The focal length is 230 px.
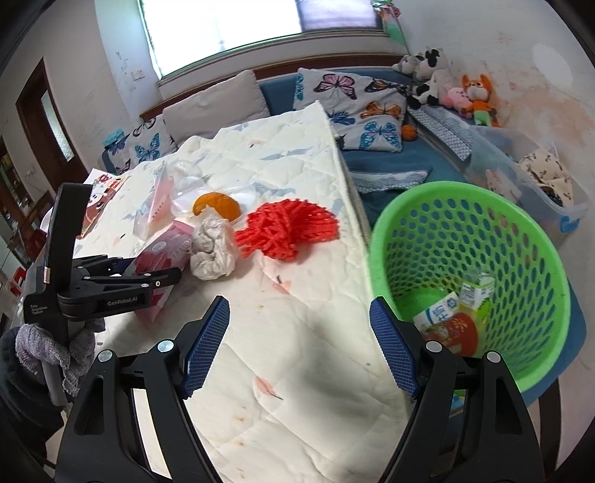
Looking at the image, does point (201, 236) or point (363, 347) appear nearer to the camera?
point (363, 347)

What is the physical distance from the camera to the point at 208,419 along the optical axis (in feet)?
0.434

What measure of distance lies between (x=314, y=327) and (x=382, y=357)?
61 mm

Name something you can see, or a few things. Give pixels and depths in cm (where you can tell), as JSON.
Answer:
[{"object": "green basket", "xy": [409, 193], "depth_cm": 25.2}, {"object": "clear storage bin", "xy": [521, 175]}, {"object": "packet", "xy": [164, 253], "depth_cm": 22.6}]

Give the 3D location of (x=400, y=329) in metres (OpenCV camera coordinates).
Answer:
(0.042, 0.038, 0.084)

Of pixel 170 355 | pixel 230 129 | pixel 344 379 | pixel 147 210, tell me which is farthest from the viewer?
pixel 230 129

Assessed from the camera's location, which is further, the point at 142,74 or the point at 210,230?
the point at 142,74

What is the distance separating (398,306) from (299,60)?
4.860 ft

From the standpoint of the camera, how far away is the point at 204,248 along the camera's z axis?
0.211 metres

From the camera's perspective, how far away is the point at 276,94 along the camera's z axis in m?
1.056

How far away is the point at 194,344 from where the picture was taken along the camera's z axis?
2.93 inches

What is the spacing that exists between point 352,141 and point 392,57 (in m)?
0.854

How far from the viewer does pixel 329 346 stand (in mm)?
166

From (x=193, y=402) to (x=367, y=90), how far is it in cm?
126.8

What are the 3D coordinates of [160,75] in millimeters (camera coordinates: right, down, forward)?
(-1298, -1526, 1420)

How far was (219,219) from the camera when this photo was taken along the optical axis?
0.769 ft

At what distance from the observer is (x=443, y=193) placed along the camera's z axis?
258mm

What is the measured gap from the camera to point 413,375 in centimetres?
6.2
